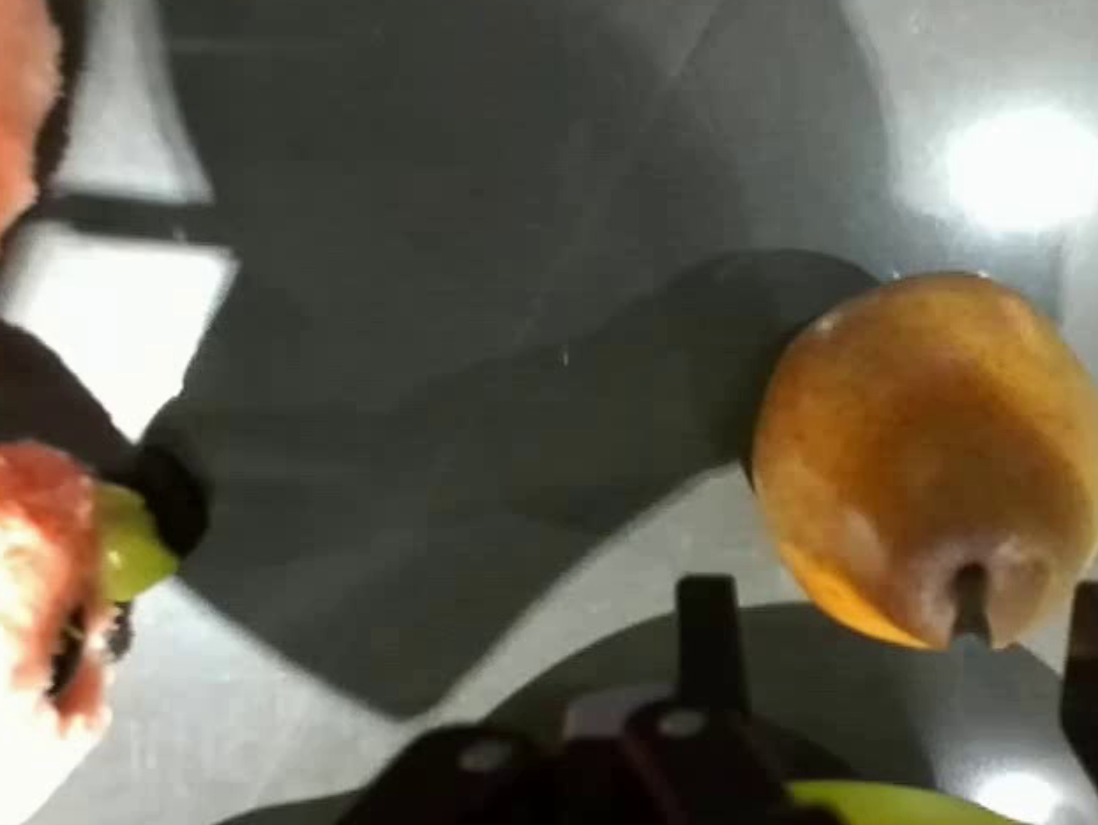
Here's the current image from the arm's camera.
Judging by the image, how wide do you think the brown-yellow pear is, in millimetres? Return JSON.
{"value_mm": 59}
Depth of the brown-yellow pear from the viewer, in millimetres? Return JSON.
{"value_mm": 195}
